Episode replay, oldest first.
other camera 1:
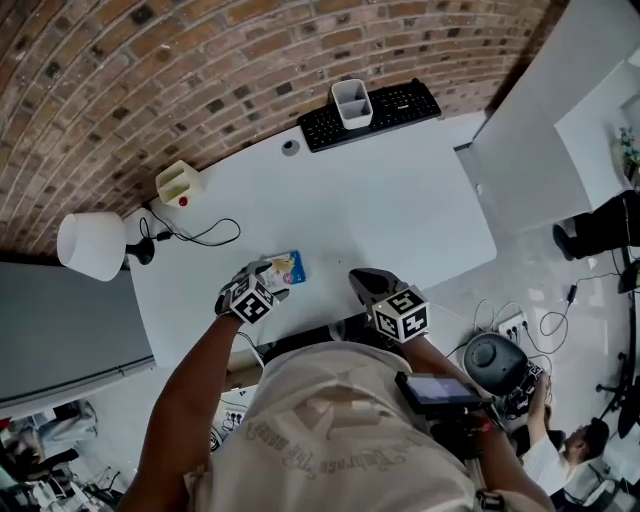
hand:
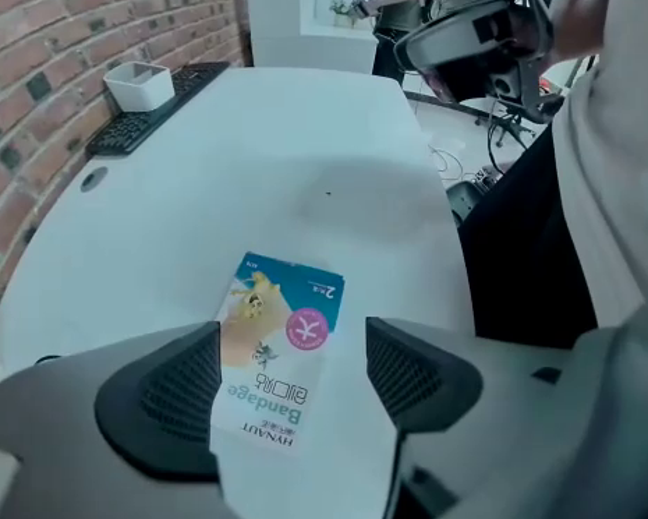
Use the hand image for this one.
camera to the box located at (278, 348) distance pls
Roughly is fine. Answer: 6 inches
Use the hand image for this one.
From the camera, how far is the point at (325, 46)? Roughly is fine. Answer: 27 inches
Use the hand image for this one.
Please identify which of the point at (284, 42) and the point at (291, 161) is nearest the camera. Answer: The point at (291, 161)
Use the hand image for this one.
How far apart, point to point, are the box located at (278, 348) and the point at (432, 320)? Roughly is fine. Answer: 6 inches
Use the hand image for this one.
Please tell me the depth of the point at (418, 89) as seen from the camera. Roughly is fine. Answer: 72 inches
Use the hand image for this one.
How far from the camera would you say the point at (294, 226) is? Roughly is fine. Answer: 9 inches
